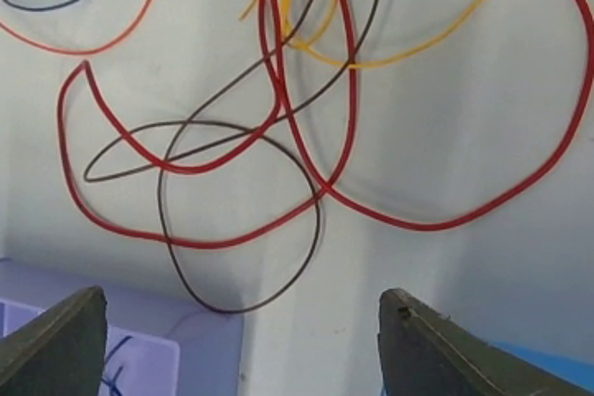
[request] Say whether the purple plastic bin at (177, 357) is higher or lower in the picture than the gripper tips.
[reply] The purple plastic bin at (177, 357) is lower in the picture.
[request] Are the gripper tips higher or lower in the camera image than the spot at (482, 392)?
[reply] The gripper tips are higher in the camera image.
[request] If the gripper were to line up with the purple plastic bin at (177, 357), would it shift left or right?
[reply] I'm going with left.
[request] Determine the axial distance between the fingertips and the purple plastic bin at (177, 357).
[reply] Around 4.8 cm to go.
